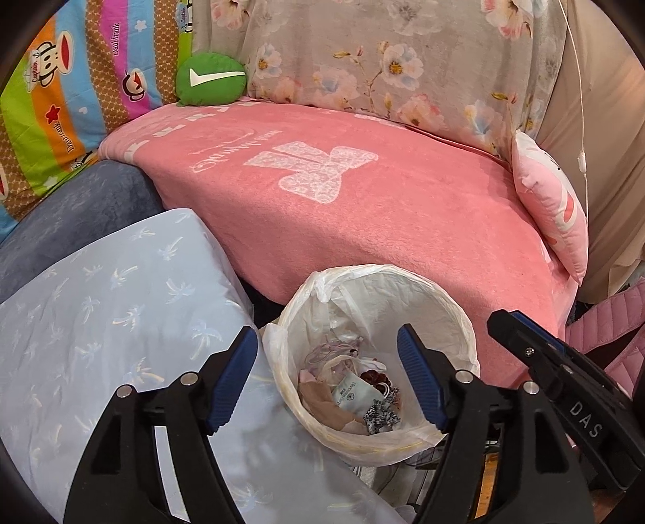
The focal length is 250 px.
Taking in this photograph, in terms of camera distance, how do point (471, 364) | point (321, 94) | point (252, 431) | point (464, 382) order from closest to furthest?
point (464, 382), point (252, 431), point (471, 364), point (321, 94)

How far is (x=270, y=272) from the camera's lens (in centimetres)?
46.5

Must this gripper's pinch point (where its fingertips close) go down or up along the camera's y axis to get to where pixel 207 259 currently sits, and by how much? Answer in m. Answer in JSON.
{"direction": "up", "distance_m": 0.040}

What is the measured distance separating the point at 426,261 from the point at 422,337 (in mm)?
124

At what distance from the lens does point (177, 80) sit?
2.457ft

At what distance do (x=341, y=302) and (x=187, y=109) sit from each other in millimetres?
1054

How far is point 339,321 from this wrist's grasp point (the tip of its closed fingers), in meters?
0.264

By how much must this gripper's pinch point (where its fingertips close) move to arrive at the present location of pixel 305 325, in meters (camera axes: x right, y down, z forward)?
(-0.032, 0.052, 0.208)

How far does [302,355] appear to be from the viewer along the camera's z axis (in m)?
0.386

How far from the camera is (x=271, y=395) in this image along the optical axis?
218 mm

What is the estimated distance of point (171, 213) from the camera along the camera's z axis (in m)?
0.399

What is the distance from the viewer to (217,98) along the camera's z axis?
85.7 cm

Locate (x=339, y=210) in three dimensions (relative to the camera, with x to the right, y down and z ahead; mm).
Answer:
(17, -82, 378)

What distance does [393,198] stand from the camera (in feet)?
1.396

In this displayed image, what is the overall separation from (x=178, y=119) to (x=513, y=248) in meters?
1.095

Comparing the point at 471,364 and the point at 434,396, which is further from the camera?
the point at 471,364

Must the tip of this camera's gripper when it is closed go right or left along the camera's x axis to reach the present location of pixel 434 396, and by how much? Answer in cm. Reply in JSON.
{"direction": "right", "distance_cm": 3.8}

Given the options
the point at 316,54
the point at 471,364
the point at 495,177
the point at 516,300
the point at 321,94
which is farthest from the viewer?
the point at 321,94

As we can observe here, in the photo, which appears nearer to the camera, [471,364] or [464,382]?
[464,382]

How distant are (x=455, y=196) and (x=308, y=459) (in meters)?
0.521

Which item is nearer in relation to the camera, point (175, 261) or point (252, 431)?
point (252, 431)

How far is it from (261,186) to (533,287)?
1.662 feet

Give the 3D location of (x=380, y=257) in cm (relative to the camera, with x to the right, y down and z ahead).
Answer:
(7.5, -0.8, 34.7)

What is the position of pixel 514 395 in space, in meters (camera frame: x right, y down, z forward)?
(0.069, 0.049, 0.062)

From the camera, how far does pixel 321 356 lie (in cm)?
40.4

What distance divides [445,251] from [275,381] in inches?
11.57

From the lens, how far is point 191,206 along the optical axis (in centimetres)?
49.0
